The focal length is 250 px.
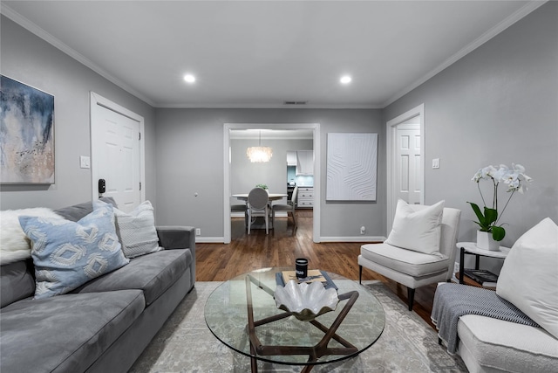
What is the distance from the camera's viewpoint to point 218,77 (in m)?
3.05

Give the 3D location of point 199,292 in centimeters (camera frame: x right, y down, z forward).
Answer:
(-78, 103, 239)

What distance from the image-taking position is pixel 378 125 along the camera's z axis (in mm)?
4227

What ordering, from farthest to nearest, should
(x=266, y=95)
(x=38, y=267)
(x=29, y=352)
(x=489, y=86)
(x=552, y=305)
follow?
(x=266, y=95)
(x=489, y=86)
(x=38, y=267)
(x=552, y=305)
(x=29, y=352)

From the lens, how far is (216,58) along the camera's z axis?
2598 mm

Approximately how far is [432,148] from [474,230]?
1.06m

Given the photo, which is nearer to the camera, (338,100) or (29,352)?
(29,352)

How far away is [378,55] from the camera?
8.30 feet

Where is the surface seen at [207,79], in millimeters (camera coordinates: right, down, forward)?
(-910, -1356, 3109)

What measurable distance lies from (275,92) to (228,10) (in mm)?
1772

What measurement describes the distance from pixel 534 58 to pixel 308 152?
21.1 feet

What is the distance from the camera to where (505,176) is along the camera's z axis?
1.77 metres

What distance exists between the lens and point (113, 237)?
1660 millimetres

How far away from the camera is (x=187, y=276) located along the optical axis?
2.23 metres

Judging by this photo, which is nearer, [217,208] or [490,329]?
[490,329]

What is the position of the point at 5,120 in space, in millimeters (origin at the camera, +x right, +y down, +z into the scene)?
(-1968, -477, 1770)

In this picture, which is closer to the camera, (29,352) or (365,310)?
(29,352)

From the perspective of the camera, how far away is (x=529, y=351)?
1051 mm

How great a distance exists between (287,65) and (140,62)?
5.24 ft

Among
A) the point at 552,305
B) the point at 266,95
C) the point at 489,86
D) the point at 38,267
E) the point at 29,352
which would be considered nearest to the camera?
the point at 29,352

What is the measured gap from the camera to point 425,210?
88.0 inches

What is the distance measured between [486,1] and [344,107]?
2.44 metres

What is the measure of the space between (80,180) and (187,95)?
6.22 feet
